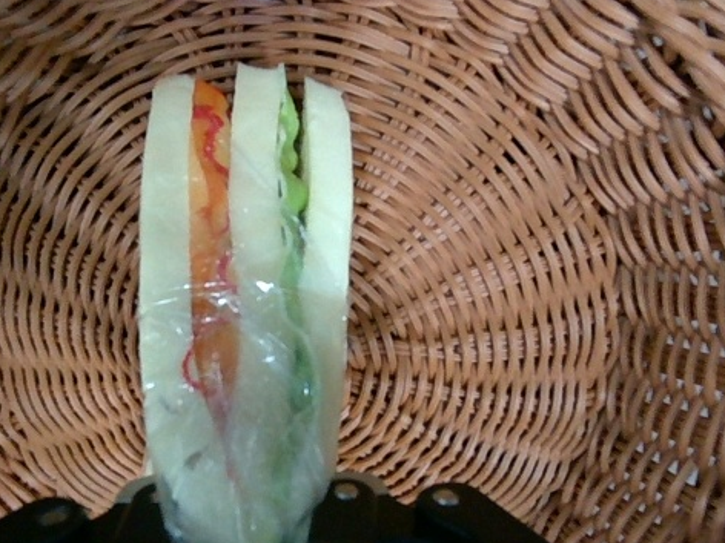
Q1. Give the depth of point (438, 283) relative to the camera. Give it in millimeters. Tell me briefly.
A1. Seen from the camera, point (438, 283) lies at a depth of 194 millimetres.

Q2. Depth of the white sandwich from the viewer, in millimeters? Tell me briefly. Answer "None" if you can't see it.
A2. The camera sees the white sandwich at a depth of 118 millimetres.

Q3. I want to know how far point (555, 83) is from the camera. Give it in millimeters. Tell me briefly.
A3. From the lens, point (555, 83) is about 165 millimetres away.

